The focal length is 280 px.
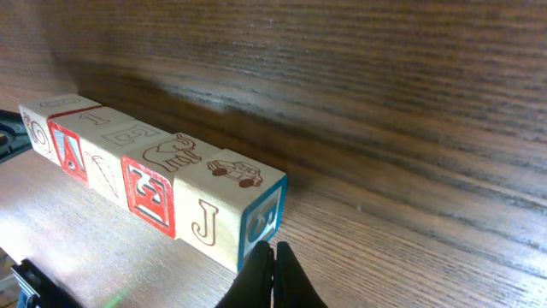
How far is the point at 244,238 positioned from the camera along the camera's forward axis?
9.2cm

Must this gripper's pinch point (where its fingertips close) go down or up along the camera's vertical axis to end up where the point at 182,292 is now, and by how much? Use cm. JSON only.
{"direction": "down", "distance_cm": 6.4}

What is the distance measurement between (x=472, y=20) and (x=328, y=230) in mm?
79

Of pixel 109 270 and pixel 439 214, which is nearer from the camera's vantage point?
pixel 439 214

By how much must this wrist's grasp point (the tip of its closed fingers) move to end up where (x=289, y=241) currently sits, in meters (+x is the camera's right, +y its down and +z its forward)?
(0.008, 0.004, 0.027)

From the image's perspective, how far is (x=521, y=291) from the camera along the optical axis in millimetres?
79

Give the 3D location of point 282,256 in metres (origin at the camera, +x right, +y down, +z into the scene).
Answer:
(0.003, 0.030, 0.079)

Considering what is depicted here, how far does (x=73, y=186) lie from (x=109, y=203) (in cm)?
5.6

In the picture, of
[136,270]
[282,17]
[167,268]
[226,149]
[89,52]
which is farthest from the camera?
[136,270]

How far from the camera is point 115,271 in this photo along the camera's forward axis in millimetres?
253

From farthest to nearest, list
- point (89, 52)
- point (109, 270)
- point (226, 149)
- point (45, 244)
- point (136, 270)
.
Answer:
1. point (45, 244)
2. point (109, 270)
3. point (136, 270)
4. point (89, 52)
5. point (226, 149)

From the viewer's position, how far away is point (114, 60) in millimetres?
142

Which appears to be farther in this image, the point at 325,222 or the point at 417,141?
the point at 325,222

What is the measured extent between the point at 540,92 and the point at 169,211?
0.373ft

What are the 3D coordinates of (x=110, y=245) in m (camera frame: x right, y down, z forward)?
(-0.138, 0.079, 0.236)

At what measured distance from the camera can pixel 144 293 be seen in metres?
0.237

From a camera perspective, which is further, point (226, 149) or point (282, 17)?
point (226, 149)

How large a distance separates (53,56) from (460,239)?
0.761ft

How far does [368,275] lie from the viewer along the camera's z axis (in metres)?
0.106

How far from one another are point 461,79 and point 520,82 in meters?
0.011

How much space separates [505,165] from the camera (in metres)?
0.071

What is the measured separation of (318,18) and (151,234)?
0.172 m

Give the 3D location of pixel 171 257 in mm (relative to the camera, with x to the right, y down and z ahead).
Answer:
(-67, 71, 186)

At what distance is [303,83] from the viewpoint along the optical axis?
0.092 meters

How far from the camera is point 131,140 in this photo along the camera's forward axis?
0.404 feet

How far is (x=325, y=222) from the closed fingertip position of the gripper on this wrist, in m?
0.026

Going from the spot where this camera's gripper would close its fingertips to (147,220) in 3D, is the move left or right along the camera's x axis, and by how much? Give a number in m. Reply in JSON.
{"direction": "left", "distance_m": 0.052}
